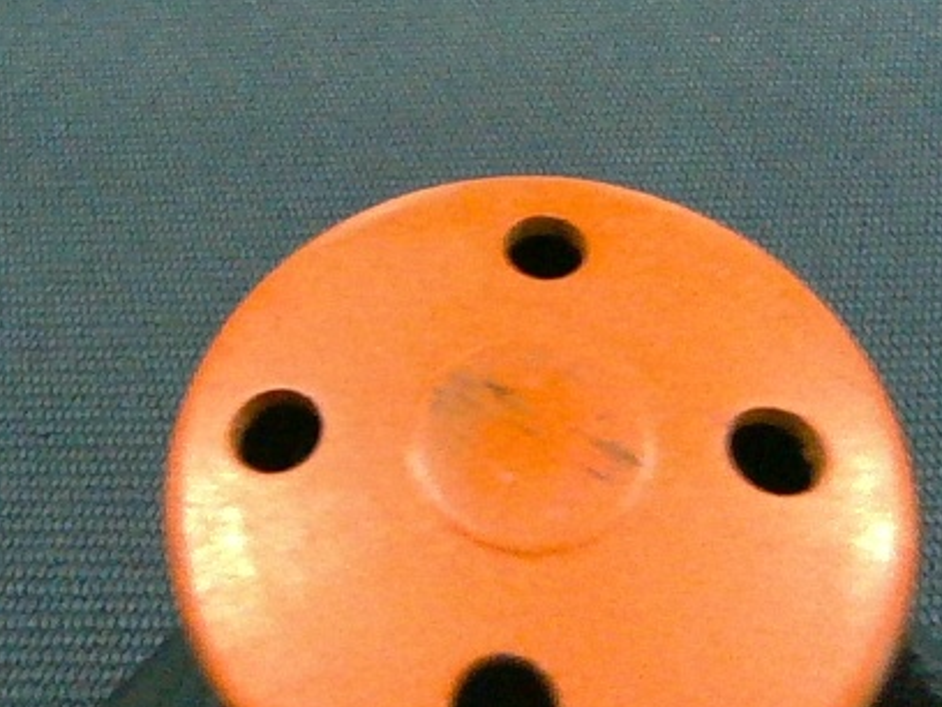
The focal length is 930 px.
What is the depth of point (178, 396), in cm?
15.6
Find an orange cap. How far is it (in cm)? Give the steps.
Location: (543, 500)
Opposite edges: (167, 526), (917, 526)
Span in pixels = 917 - 167 = 750 px
Actual span: about 5.3 cm
Distance = focal length * actual span / span in pixels = 930 * 5.3 / 750 = 6.6 cm
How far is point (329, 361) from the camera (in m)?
0.069
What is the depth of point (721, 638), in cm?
6.2
